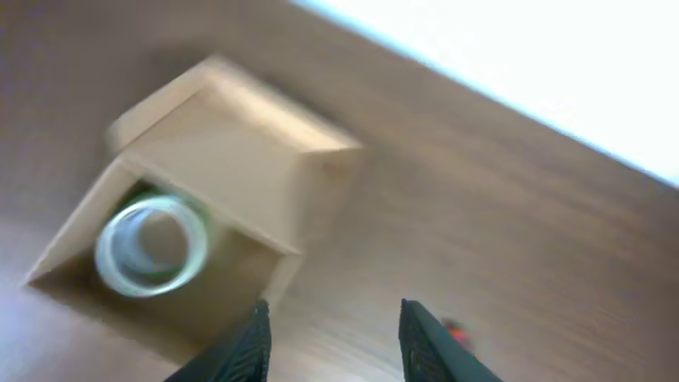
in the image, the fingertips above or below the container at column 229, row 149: below
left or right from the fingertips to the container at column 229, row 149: left
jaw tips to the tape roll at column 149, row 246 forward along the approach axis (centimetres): 25.2
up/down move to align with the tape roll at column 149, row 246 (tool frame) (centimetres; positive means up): -14.8
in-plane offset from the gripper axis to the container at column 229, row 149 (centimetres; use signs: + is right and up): -11.0, -3.6
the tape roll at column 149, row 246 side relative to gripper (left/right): left
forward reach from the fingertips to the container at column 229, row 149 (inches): 10.3
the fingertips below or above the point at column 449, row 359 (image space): above
